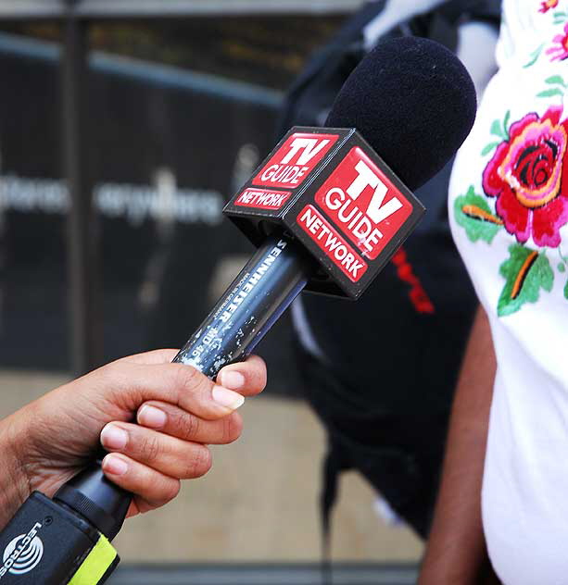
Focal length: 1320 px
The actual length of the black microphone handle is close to 173 millimeters.
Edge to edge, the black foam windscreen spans 76 millimeters.
